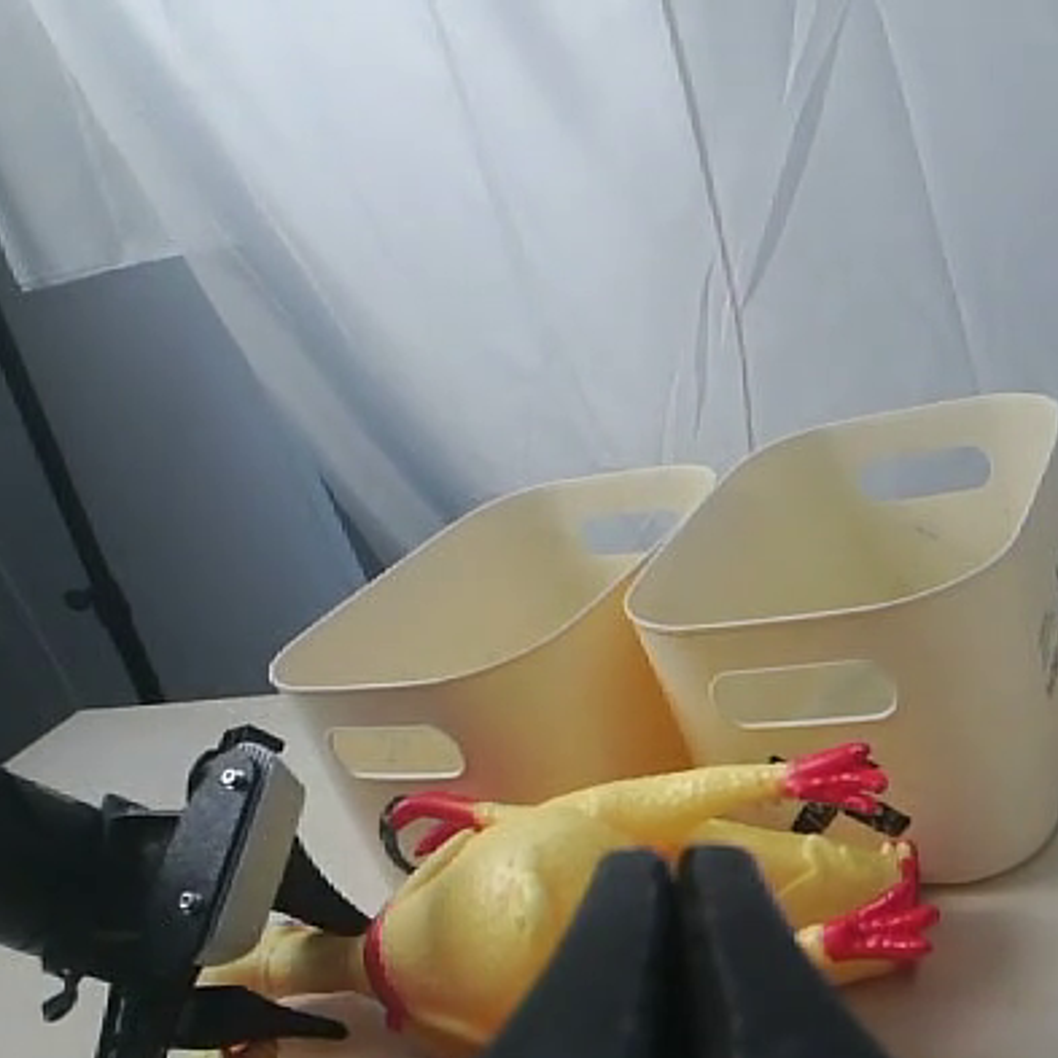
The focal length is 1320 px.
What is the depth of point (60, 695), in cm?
183.5
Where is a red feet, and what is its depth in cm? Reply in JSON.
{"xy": [835, 779], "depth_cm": 45.5}
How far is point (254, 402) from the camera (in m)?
1.269
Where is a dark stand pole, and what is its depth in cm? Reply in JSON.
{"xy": [100, 593], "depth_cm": 121.2}
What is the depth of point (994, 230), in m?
0.788
